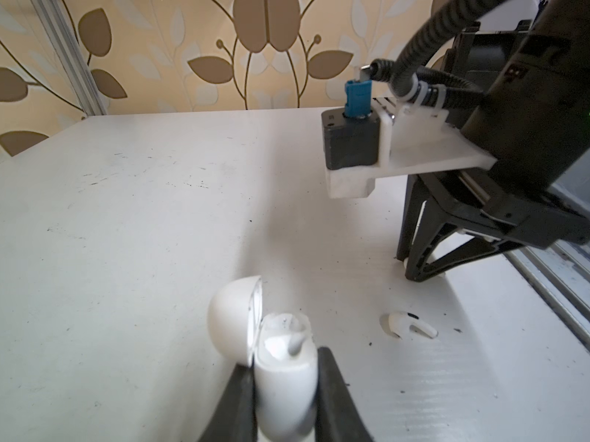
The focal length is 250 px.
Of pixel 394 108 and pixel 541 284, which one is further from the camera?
pixel 541 284

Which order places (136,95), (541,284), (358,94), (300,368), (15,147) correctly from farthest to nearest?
(136,95) → (15,147) → (541,284) → (358,94) → (300,368)

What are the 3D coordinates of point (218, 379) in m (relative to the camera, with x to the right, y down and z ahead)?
(-0.050, 0.097, 0.160)

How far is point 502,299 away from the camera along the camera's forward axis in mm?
202

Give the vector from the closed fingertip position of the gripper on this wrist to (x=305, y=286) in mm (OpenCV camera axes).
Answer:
(13, 2, 120)

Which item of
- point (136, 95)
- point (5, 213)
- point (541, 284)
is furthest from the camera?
point (136, 95)

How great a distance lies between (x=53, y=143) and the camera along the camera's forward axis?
0.48 m

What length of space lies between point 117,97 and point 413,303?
0.81m

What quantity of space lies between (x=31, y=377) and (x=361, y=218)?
29.7cm

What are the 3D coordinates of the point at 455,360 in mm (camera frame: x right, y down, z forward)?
(107, 87, 168)

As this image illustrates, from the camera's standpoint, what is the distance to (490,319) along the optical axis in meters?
0.19

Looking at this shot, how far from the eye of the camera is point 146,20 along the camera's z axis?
0.55 m

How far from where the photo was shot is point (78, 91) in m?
0.60

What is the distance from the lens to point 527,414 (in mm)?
146

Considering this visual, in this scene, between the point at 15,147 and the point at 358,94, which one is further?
the point at 15,147

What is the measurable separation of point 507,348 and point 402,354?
72mm

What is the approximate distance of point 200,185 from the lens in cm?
34.2

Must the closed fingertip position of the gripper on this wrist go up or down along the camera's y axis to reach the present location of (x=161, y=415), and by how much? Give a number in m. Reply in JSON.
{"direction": "down", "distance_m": 0.059}

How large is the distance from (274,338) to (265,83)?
66.8 centimetres

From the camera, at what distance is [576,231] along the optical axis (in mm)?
131

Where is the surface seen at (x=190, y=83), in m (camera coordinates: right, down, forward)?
(-0.270, -0.333, 0.628)

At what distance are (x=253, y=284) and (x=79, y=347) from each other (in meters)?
0.18

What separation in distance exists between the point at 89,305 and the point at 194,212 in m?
0.13

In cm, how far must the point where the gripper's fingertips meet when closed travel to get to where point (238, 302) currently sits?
3.1

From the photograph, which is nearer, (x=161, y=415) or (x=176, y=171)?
(x=161, y=415)

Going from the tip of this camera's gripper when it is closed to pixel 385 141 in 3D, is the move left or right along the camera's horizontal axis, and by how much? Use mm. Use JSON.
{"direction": "right", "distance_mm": 53}

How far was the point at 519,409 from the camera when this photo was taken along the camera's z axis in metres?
0.15
